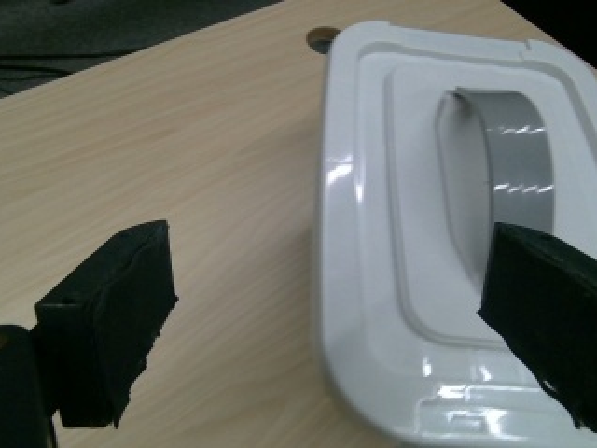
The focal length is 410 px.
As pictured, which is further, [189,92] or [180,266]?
[189,92]

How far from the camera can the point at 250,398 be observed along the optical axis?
0.268 m

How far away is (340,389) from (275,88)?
324mm

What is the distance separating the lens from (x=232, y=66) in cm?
41.8

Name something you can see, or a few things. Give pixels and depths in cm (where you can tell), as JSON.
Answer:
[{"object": "handle", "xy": [513, 159]}, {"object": "lid", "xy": [364, 232], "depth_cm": 18.8}]

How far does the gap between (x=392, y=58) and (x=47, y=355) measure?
0.811 feet

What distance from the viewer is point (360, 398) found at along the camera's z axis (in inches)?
6.06

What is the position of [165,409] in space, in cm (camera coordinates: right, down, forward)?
(-8.6, 12.0, 26.0)

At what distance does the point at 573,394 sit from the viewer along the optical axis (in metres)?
0.071

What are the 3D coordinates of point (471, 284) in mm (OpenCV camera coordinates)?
(80, 28, 188)

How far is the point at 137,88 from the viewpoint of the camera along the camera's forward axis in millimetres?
391

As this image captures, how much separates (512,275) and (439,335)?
0.097 meters

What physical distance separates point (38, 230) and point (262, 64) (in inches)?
10.36

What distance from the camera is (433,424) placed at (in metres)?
0.152

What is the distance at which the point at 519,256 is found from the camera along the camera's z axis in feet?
0.268

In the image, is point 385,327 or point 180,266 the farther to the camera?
point 180,266

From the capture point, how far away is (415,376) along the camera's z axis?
0.161 meters

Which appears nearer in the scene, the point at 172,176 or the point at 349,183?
the point at 349,183
